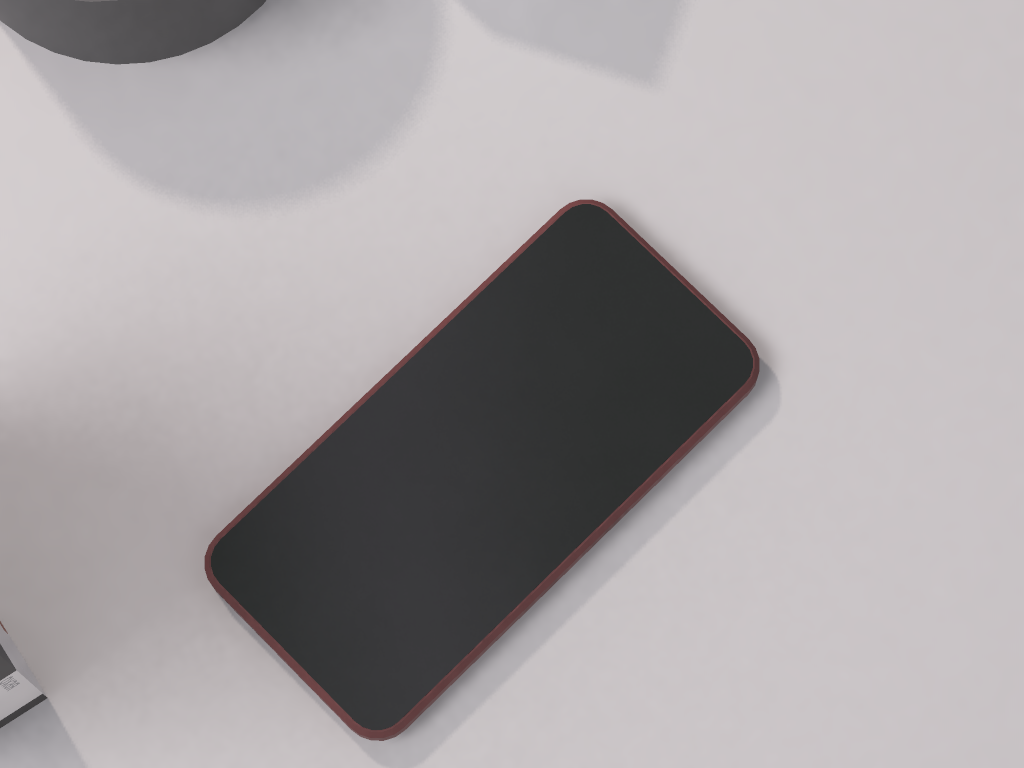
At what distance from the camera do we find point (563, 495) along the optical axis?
0.820 m

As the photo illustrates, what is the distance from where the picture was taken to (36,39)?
861 millimetres

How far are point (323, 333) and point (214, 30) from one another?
95 millimetres

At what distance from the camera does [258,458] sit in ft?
2.732

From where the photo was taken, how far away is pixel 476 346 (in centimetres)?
83.1

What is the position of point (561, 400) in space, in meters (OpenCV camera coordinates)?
(0.014, 0.005, 0.827)

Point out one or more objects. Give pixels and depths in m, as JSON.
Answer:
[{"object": "phone", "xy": [481, 468], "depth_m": 0.822}]

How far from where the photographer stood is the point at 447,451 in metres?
0.823

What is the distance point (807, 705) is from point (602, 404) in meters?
0.100

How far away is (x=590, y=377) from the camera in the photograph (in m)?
0.828

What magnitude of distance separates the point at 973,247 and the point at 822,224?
0.043 meters

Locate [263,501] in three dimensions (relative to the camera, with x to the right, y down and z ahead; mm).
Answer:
(-69, 32, 821)

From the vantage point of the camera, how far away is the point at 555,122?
0.856 meters

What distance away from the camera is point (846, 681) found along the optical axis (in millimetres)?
813

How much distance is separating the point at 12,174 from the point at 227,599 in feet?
0.466
